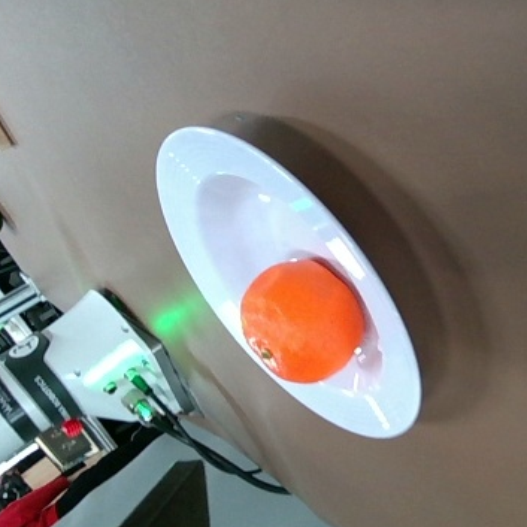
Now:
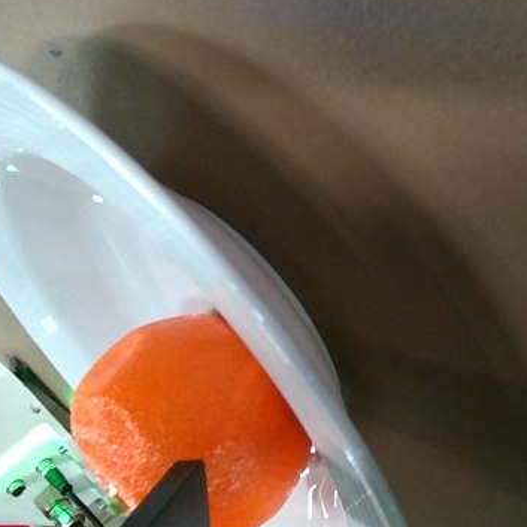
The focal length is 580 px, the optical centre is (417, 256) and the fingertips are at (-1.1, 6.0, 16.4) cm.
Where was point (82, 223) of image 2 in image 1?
[236, 214]
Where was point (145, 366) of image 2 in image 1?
[285, 283]
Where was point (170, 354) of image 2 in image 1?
[297, 277]
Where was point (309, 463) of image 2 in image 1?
[361, 344]
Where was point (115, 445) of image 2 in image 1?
[272, 322]
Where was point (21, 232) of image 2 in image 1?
[202, 221]
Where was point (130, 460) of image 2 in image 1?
[279, 329]
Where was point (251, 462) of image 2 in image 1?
[336, 335]
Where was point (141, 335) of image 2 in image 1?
[278, 268]
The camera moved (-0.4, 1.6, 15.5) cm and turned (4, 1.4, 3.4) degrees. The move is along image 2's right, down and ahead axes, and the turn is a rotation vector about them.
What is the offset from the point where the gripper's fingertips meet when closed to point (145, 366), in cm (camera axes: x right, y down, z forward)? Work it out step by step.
Match in image 1: (285, 283)
Lens distortion: small
Without the rotation = (285, 283) rotated by (-4, -1.4, -3.4) degrees = (272, 332)
Parallax in x = 272 - 145 = 127 px
Pixels from centre = 272 - 417 = -145 px
Depth = (focal length * move right - pixels from centre * move ahead) / parallax = (580 * (-0.4) - (-145) * 15.5) / 127 = (-232 - (-2247.5)) / 127 = 2015.5 / 127 = 15.9 cm
Right of the camera = (x - centre x) * depth / focal length = (145 - 417) * 15.9 / 580 = -7.5 cm
Down from the camera = (y - centre y) * depth / focal length = (366 - 256) * 15.9 / 580 = 3.0 cm
Offset = (right, down, depth) - fingertips = (-7.5, 3.0, 15.9) - (-1.1, 6.0, 16.4) = (-6.4, -3.0, -0.5) cm
Is that point where the fingertips would close? no
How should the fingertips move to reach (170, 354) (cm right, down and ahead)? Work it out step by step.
Match in image 1: (297, 277)
Lens distortion: small
Without the rotation = (297, 277) rotated by (-4, -1.4, -3.4) degrees = (284, 326)
Parallax in x = 284 - 170 = 114 px
Pixels from centre = 284 - 417 = -133 px
Depth = (focal length * move right - pixels from centre * move ahead) / parallax = (580 * (-0.4) - (-133) * 15.5) / 114 = (-232 - (-2061.5)) / 114 = 1829.5 / 114 = 16.0 cm
Right of the camera = (x - centre x) * depth / focal length = (170 - 417) * 16.0 / 580 = -6.8 cm
Down from the camera = (y - centre y) * depth / focal length = (354 - 256) * 16.0 / 580 = 2.7 cm
Offset = (right, down, depth) - fingertips = (-6.8, 2.7, 16.0) - (-1.1, 6.0, 16.4) = (-5.7, -3.3, -0.4) cm
Is that point where the fingertips would close? no
